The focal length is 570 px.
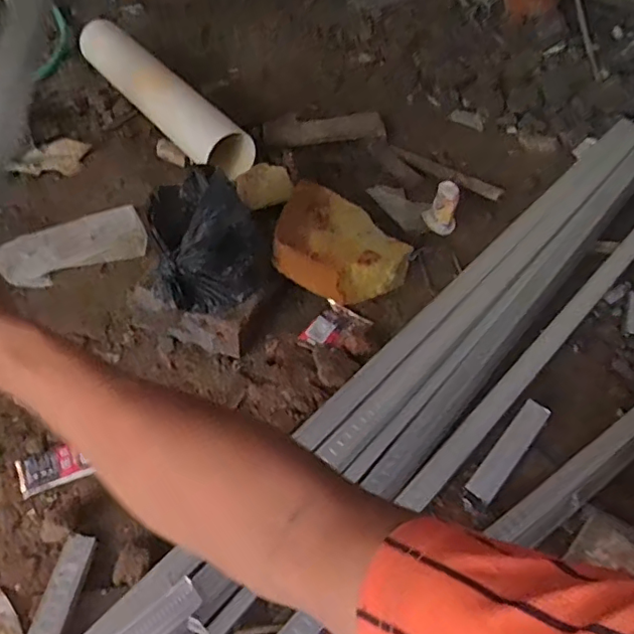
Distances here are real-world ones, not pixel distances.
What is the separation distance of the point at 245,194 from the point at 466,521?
0.713 m

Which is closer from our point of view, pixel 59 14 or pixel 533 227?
pixel 533 227

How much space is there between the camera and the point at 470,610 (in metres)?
0.210

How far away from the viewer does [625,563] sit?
2.184ft

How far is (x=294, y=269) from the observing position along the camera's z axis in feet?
3.028

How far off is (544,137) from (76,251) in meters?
1.053

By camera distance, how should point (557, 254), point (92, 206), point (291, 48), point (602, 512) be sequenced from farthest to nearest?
point (291, 48) → point (92, 206) → point (557, 254) → point (602, 512)

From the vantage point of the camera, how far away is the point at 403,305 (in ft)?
3.269

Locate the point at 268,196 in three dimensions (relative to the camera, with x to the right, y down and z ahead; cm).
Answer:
(-9.5, -23.4, 110.4)

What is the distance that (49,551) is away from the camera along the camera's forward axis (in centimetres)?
72.2

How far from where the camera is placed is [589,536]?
0.687 metres

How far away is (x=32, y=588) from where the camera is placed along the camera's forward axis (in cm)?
68.9

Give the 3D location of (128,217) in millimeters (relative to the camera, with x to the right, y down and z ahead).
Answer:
(-358, -188, 1077)

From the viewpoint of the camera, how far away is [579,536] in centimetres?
68.6

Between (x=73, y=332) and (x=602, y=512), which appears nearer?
(x=602, y=512)

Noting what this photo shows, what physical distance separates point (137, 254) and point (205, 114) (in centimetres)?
36.3

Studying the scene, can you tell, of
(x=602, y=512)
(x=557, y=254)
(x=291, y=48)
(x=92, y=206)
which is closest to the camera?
(x=602, y=512)

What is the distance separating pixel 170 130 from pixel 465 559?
1.194 m

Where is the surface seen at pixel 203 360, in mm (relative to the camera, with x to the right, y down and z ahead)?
(-181, 70, 910)

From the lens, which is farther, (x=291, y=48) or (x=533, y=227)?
(x=291, y=48)

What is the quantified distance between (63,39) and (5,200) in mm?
646

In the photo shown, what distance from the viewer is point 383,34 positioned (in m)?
1.635

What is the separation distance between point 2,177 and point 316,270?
2.364 feet
